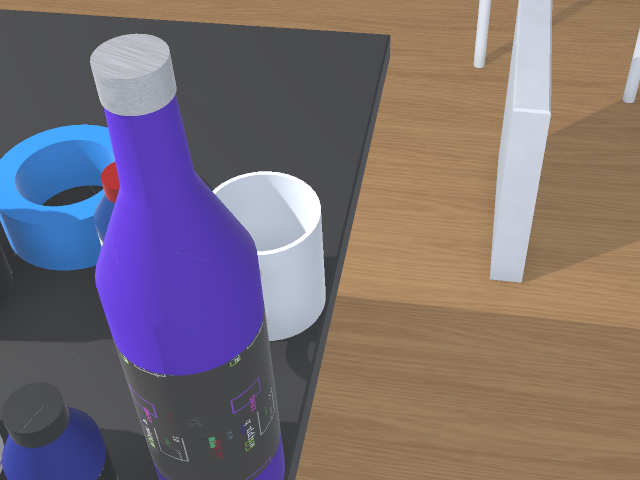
**Estimate how far from the lens the spot at pixel (339,49) is.
(A) 52.3cm
(B) 87.2cm**
(B) 87.2cm

**Which is at a greater distance from the camera, the spot at pixel (488,167) or the bottle at (181,286)?
(A) the bottle at (181,286)
(B) the spot at pixel (488,167)**
(B) the spot at pixel (488,167)

**the spot at pixel (70,229) vs the spot at pixel (564,157), which is further away
(A) the spot at pixel (70,229)
(B) the spot at pixel (564,157)**
(B) the spot at pixel (564,157)

**Tell me the distance between the camera and the spot at pixel (84,150).
(A) 196.8cm
(B) 43.8cm
(C) 119.2cm
(D) 72.2cm**
(D) 72.2cm

**Please verify whether the lens is less than 60cm from the spot at pixel (188,295).
(A) No
(B) Yes**
(B) Yes

